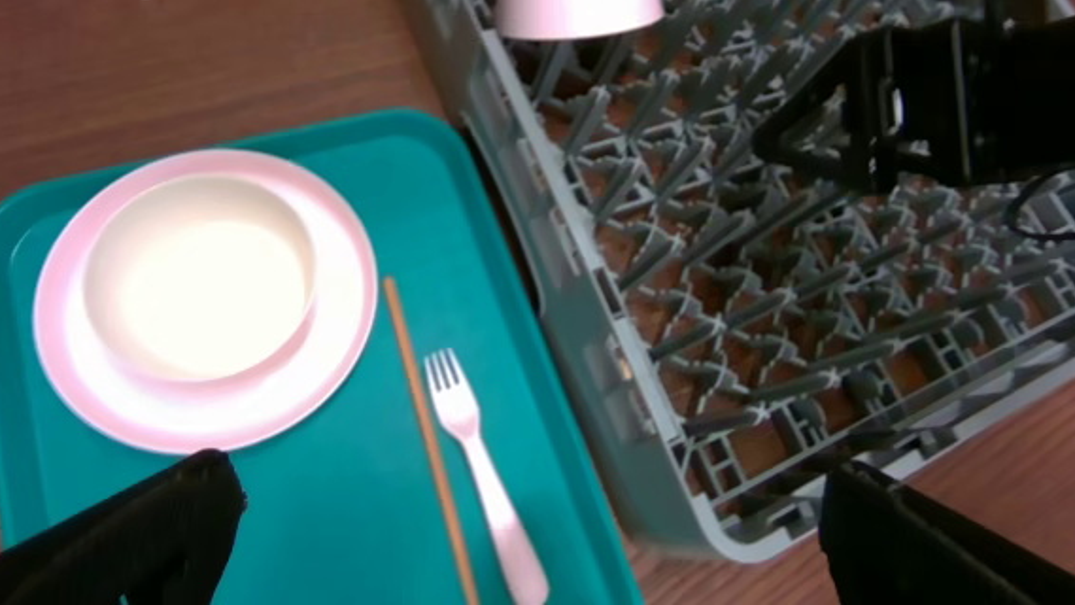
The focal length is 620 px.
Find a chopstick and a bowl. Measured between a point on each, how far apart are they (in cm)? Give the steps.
Chopstick: at (390, 282), depth: about 39.9 cm
Bowl: at (197, 282), depth: about 37.2 cm
Gap in the image plane: about 11.1 cm
Depth gap = 39.9 - 37.2 = 2.7 cm
Total distance = sqrt(gap in the image plane^2 + depth gap^2) = sqrt(11.1^2 + 2.7^2) = 11.4 cm
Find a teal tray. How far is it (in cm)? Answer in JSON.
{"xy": [344, 530], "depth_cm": 34.8}
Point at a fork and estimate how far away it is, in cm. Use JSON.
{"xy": [458, 407], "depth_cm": 37.9}
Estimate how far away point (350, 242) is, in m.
0.388
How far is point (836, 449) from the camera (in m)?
0.408
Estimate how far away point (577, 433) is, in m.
0.383
